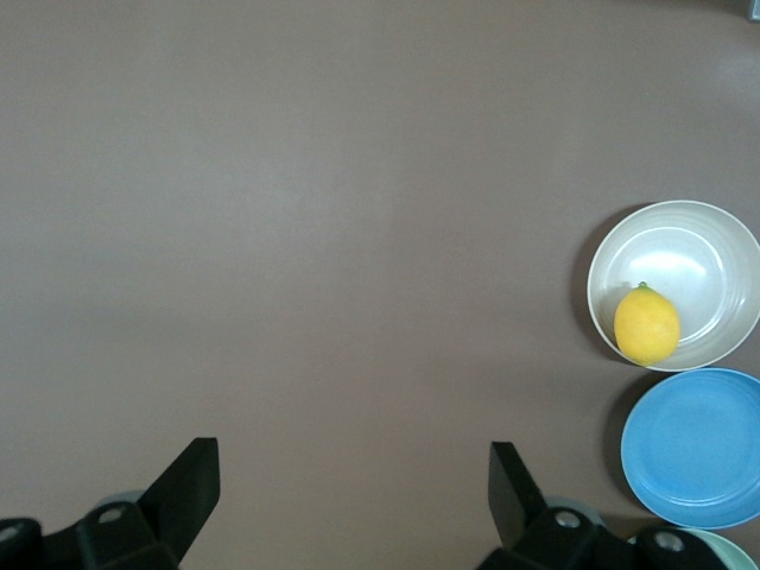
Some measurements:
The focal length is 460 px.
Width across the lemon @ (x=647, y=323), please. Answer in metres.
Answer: About 0.076 metres across.
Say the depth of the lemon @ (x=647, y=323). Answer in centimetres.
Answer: Estimated at 49.7 centimetres.
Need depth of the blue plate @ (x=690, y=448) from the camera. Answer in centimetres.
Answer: Maybe 55.5 centimetres.
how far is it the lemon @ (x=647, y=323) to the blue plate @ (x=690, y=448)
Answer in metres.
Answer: It comes to 0.188 metres.
